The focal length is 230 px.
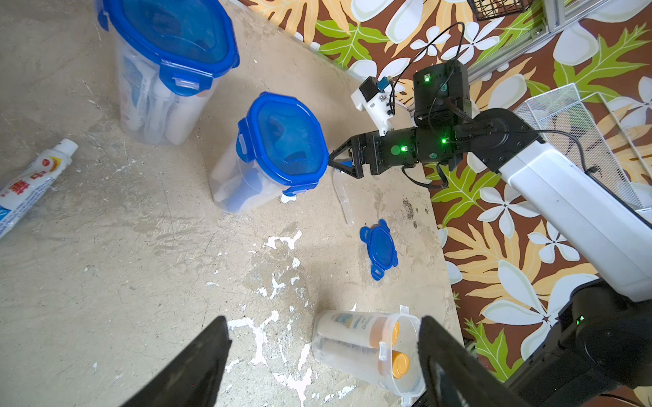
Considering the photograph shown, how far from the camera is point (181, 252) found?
0.835 ft

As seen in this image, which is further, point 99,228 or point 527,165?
point 527,165

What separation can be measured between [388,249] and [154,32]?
479 mm

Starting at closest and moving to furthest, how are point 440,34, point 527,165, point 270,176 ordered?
1. point 270,176
2. point 527,165
3. point 440,34

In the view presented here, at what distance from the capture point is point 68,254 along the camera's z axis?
19.9 centimetres

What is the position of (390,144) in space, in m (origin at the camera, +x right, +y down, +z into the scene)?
(0.107, -0.086, 0.374)

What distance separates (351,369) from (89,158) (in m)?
0.353

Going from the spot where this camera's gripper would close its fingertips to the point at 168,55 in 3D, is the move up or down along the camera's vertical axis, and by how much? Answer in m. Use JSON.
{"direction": "up", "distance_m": 0.142}

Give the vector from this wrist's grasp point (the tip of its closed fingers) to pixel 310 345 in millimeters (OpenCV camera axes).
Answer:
(-20, 145, 236)

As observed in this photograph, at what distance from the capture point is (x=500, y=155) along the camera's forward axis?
0.919 feet

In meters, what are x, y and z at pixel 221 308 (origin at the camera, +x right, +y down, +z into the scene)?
(-0.120, 0.117, 0.267)

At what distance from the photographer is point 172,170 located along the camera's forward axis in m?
0.269

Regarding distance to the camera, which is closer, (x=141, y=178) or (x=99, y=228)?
(x=99, y=228)

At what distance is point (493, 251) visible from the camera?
0.654 meters

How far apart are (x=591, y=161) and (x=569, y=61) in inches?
9.29

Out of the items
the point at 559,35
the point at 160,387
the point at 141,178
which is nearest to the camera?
the point at 160,387

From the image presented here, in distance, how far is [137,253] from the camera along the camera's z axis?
0.229m

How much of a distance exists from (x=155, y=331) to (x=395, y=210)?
499 millimetres

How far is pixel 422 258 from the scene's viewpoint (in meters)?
0.603

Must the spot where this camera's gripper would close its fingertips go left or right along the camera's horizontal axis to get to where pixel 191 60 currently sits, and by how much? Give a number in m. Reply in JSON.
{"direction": "left", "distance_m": 0.094}

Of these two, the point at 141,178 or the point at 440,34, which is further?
the point at 440,34

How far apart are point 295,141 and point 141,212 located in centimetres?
17.8

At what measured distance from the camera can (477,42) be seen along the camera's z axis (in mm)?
617

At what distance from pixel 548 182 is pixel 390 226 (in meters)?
0.307

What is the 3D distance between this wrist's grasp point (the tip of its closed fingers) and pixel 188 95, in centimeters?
18.7

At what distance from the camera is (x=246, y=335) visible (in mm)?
278

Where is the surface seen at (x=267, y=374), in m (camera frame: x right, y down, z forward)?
(-0.070, 0.201, 0.282)
